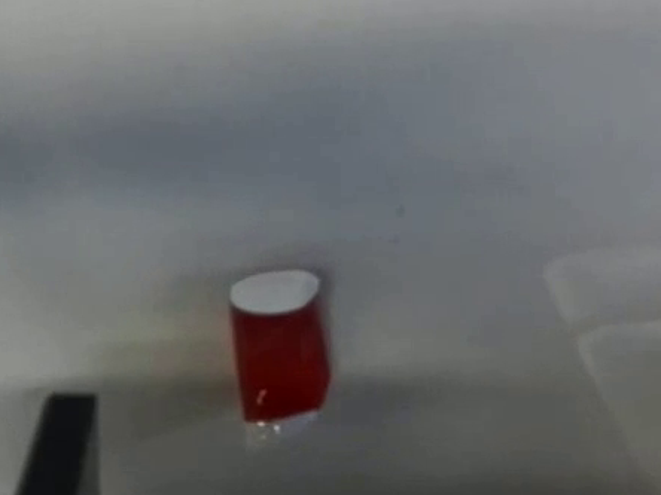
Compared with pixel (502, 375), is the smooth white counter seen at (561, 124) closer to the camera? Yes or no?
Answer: Yes
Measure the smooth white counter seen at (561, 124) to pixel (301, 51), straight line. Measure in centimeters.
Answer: 4.8 cm
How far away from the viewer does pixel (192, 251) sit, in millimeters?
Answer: 196 mm
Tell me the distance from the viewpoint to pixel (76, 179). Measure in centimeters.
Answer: 18.3 cm
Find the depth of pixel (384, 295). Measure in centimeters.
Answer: 20.9 cm
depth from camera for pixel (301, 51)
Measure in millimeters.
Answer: 176 mm
